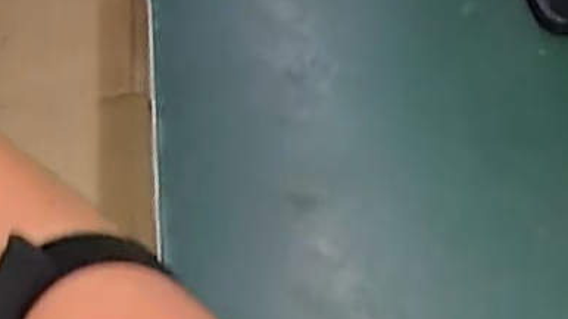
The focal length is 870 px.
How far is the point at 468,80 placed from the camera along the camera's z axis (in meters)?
0.432

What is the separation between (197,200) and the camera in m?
0.396

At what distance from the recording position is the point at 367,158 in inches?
16.10

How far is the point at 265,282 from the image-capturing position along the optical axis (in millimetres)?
368

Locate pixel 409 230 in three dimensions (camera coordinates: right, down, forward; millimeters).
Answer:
(55, 31, 383)

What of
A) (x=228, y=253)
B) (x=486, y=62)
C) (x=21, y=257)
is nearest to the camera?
(x=21, y=257)

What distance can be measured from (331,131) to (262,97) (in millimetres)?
40

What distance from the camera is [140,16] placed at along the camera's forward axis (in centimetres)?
165.0

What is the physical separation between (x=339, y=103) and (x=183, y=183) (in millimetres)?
87

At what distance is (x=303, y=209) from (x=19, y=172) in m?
0.123

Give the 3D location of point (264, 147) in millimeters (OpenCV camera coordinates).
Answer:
(-9, -6, 415)

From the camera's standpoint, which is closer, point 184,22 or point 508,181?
point 508,181

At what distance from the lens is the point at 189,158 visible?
412 mm

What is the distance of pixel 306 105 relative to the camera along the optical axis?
16.88 inches

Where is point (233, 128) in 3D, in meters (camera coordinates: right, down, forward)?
(-0.024, -0.015, 0.422)

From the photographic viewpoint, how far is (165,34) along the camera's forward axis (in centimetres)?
46.7

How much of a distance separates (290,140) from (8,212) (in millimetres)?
142

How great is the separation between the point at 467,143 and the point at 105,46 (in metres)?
1.361

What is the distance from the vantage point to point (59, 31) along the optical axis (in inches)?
68.33

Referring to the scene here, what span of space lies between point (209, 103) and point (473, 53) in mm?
137

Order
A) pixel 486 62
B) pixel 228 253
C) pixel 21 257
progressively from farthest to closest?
pixel 486 62 > pixel 228 253 > pixel 21 257

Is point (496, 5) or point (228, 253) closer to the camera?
point (228, 253)

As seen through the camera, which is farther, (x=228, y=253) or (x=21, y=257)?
(x=228, y=253)
